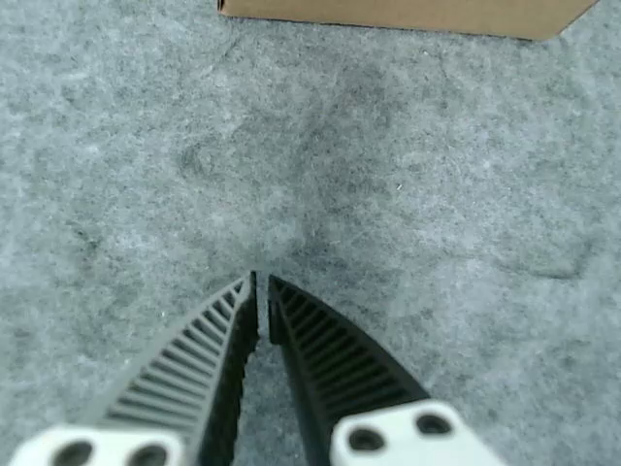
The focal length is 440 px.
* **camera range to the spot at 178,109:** 17.1 centimeters.
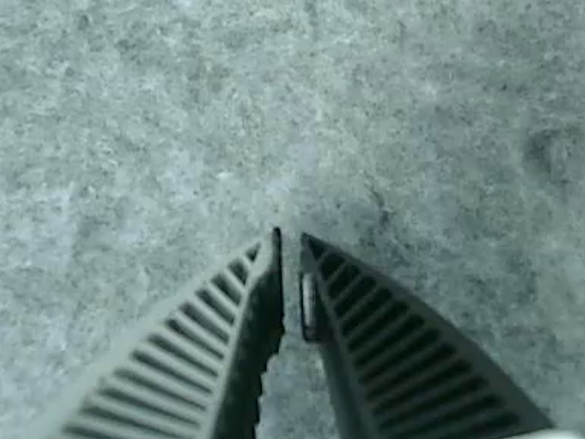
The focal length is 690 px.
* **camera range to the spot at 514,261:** 15.5 centimeters.
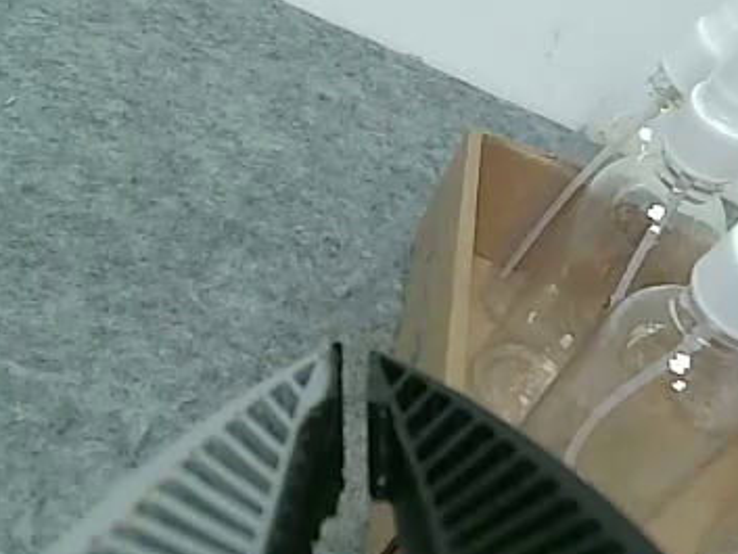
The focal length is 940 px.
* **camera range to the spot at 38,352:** 30.3 centimeters.
